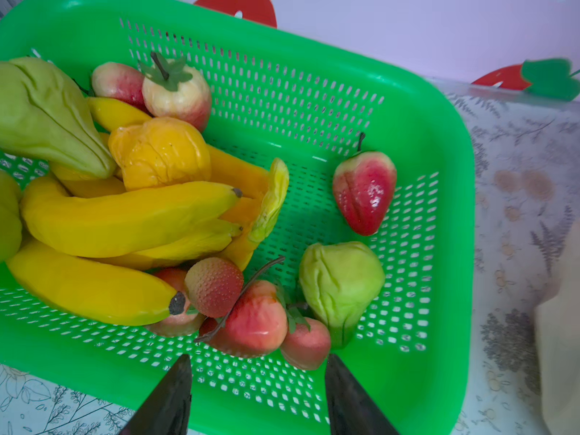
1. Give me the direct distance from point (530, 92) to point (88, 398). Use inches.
25.4 inches
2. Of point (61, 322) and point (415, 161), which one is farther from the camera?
point (415, 161)
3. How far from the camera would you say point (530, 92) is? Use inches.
16.1 inches
